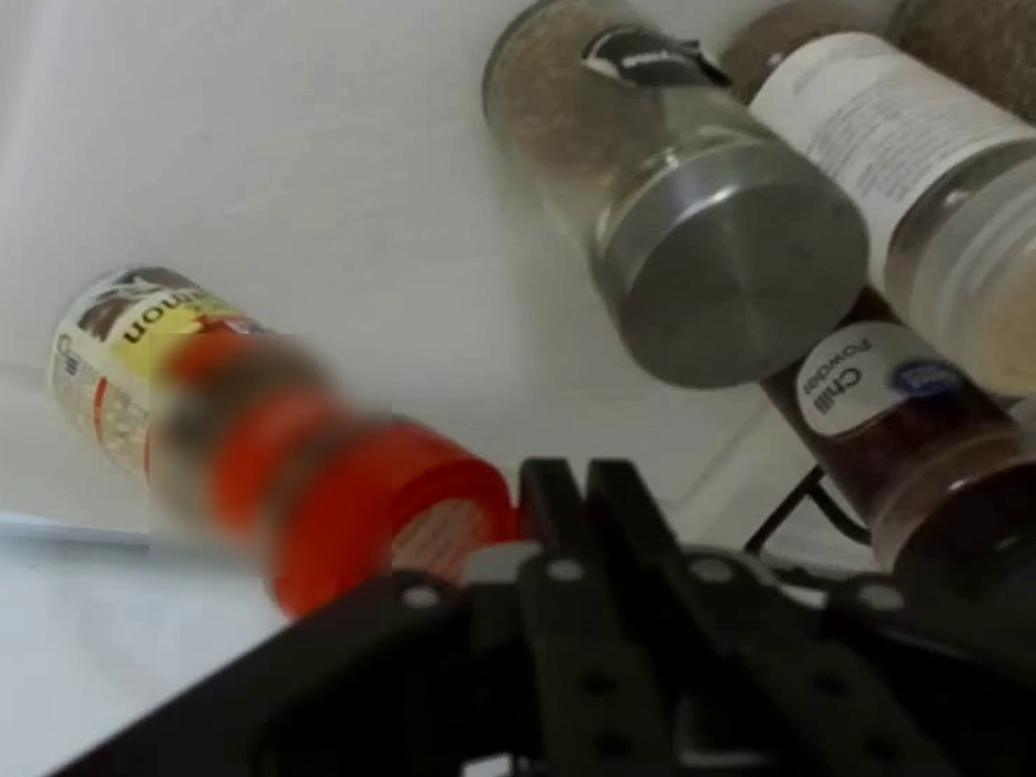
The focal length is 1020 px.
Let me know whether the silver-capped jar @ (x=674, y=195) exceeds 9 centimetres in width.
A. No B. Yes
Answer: A. No
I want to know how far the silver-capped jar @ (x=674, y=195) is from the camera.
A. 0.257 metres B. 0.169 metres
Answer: B. 0.169 metres
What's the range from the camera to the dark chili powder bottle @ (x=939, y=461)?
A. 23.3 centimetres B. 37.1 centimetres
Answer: A. 23.3 centimetres
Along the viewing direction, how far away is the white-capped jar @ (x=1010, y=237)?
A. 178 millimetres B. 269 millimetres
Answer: A. 178 millimetres
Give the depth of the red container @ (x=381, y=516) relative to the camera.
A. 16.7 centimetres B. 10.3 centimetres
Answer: A. 16.7 centimetres
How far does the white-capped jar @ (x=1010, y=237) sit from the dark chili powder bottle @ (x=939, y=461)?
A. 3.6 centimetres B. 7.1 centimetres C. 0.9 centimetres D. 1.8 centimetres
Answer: B. 7.1 centimetres
